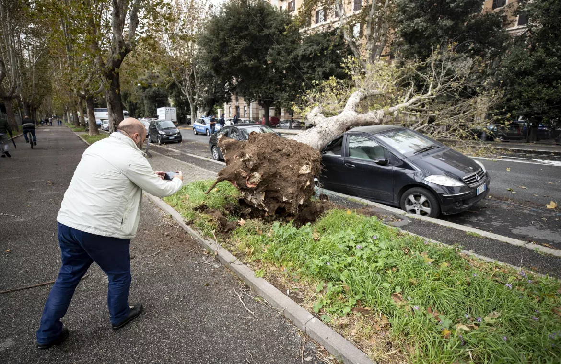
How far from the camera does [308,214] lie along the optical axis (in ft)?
14.9

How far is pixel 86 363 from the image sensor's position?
7.31 feet

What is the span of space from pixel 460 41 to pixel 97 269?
24.1 meters

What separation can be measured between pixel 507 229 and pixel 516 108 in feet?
58.0

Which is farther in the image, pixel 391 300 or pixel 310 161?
pixel 310 161

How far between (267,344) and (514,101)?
21555mm

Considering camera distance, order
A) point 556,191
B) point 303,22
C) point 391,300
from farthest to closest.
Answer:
point 303,22
point 556,191
point 391,300

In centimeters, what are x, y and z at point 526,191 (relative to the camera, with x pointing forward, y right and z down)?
(680, 584, 22)

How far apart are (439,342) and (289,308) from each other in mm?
1214

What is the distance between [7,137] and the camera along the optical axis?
46.2 feet

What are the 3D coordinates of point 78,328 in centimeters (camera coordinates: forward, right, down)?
(259, -182, 132)

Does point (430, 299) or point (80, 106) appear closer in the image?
point (430, 299)

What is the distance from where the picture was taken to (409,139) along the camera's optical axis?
5.89 meters

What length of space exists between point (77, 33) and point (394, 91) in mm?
11274

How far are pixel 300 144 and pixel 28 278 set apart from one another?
3887mm

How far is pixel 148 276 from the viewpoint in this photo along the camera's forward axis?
3447 mm

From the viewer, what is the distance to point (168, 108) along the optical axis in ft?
129

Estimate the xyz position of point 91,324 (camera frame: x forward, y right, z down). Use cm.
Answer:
(263, -174, 131)

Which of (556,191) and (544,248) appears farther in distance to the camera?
(556,191)

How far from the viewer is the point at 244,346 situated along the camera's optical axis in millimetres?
2371

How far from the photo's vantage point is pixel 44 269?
11.8ft

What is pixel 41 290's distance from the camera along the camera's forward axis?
3.16 m

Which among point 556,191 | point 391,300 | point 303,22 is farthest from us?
point 303,22
